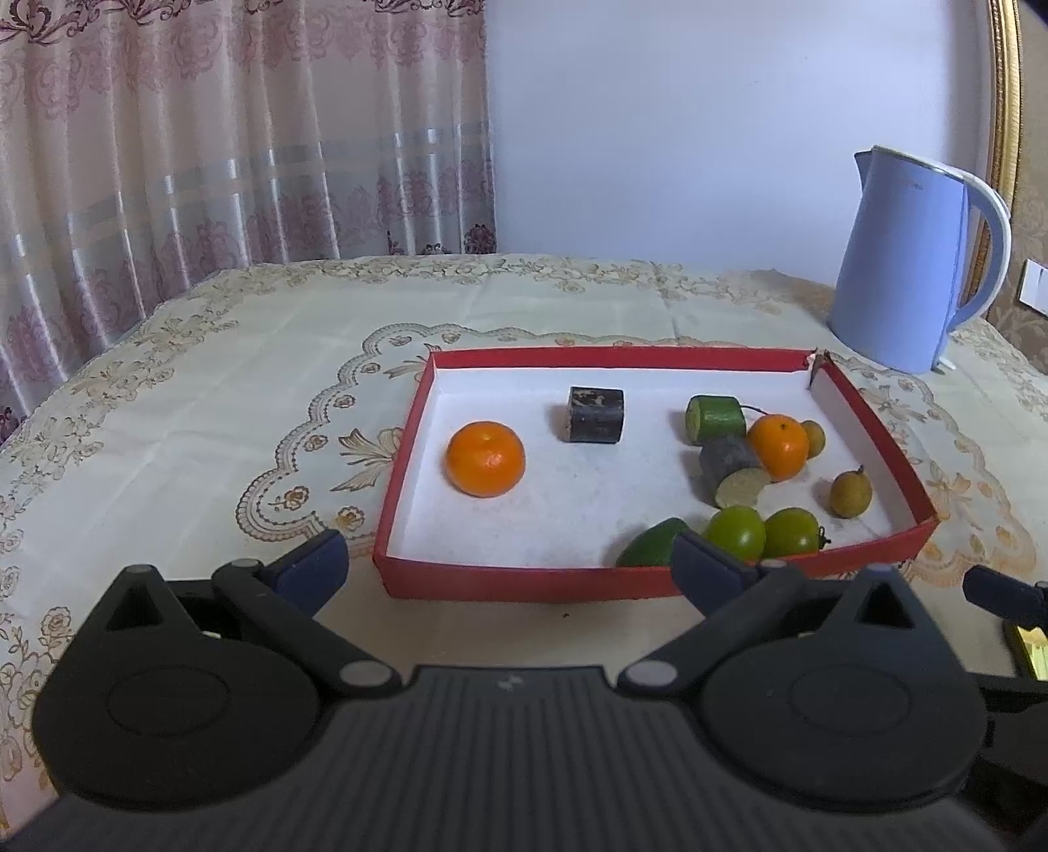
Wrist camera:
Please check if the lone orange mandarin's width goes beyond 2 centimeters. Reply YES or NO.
YES.
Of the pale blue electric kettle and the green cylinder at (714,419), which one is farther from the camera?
The pale blue electric kettle.
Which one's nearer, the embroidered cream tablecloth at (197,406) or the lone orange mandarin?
The lone orange mandarin.
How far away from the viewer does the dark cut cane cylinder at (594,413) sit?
28.9 centimeters.
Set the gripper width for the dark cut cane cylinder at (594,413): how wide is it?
3.4 centimeters.
